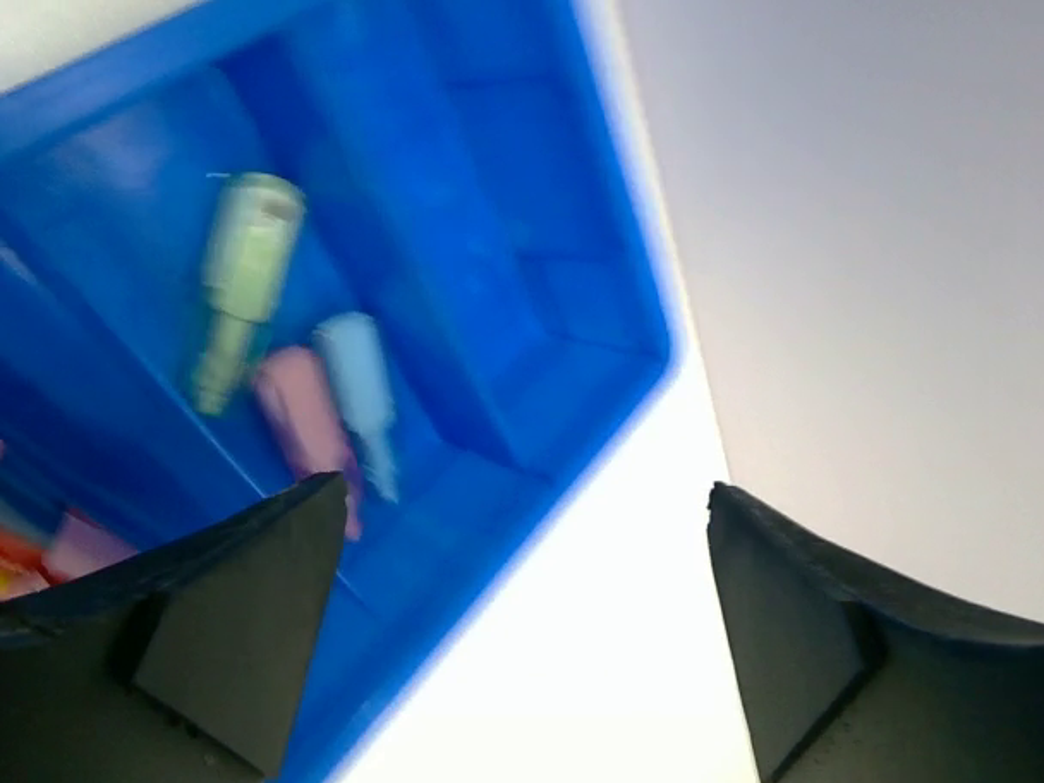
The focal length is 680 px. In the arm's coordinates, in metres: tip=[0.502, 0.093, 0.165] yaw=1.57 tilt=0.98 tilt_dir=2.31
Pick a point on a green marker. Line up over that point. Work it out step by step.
Green marker: at (241, 284)
Going straight down, the gripper lands at: (245, 389)
Offset right in the picture ≈ -0.001 m
Offset up in the picture ≈ 0.037 m
Picture right, in the arm's axes = (cos(yaw), sin(yaw)) = (cos(1.57), sin(1.57)) = (0.001, 1.000)
Picture up, in the arm's axes = (-sin(yaw), cos(yaw)) = (-1.000, 0.001)
Move = offset right × picture right + offset up × picture up = -0.001 × (0.001, 1.000) + 0.037 × (-1.000, 0.001) = (-0.037, -0.001) m
Target = tip + move = (0.502, 0.093) + (-0.037, -0.001) = (0.465, 0.092) m
Length of the move = √((-0.037)² + (-0.001)²) = 0.037 m
Already lined up (within 0.02 m)? 0.037 ≥ 0.02, so no
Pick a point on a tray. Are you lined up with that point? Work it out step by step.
Tray: at (515, 224)
Going straight down, the gripper lands at: (245, 389)
Offset right in the picture ≈ 0.124 m
Offset up in the picture ≈ 0.056 m
Picture right, in the arm's axes = (cos(yaw), sin(yaw)) = (cos(1.57), sin(1.57)) = (0.001, 1.000)
Picture up, in the arm's axes = (-sin(yaw), cos(yaw)) = (-1.000, 0.001)
Move = offset right × picture right + offset up × picture up = 0.124 × (0.001, 1.000) + 0.056 × (-1.000, 0.001) = (-0.056, 0.124) m
Target = tip + move = (0.502, 0.093) + (-0.056, 0.124) = (0.446, 0.217) m
Length of the move = √((-0.056)² + 0.124²) = 0.136 m
Lined up (within 0.02 m)? 0.136 ≥ 0.02, so no
